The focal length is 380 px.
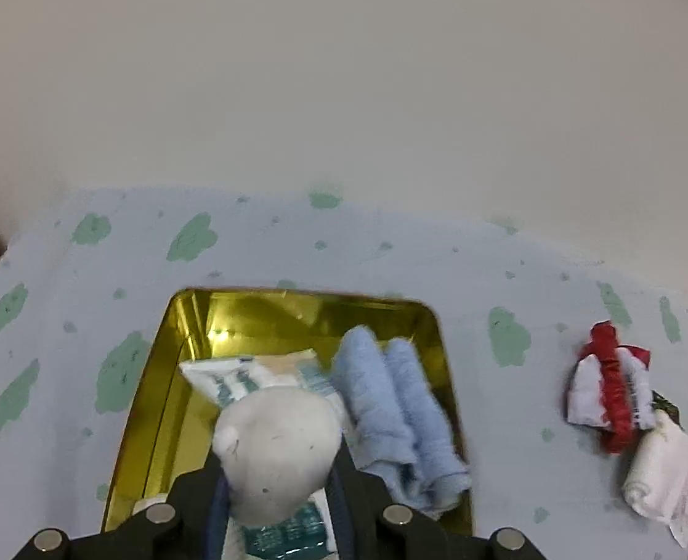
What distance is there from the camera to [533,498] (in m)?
0.203

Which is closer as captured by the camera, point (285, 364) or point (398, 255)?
point (285, 364)

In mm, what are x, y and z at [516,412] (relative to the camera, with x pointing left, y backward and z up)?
(-133, -251, -92)

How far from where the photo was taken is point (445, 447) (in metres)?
0.162

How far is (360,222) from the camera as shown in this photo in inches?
15.15

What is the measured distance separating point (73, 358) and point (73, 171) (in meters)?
0.311

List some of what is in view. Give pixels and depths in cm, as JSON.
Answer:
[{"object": "white soft toy", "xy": [278, 451], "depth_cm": 9.0}, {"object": "open gold tin", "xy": [156, 396], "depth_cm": 19.3}, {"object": "rolled blue towel", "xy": [399, 426], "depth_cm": 16.5}, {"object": "teal packet", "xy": [284, 535], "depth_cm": 14.0}]

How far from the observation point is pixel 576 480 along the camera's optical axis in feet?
0.701

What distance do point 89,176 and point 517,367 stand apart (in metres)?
0.532

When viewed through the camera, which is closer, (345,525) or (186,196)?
(345,525)

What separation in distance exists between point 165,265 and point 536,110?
1.294 ft

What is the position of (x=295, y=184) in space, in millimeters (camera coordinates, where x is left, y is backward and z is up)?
(50, -409, 106)

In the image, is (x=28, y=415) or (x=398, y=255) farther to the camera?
(x=398, y=255)

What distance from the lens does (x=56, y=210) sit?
0.381 meters

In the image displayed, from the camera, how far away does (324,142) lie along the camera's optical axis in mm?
375

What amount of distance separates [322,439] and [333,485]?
1.3 centimetres

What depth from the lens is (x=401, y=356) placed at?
0.223 metres

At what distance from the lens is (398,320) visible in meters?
0.254
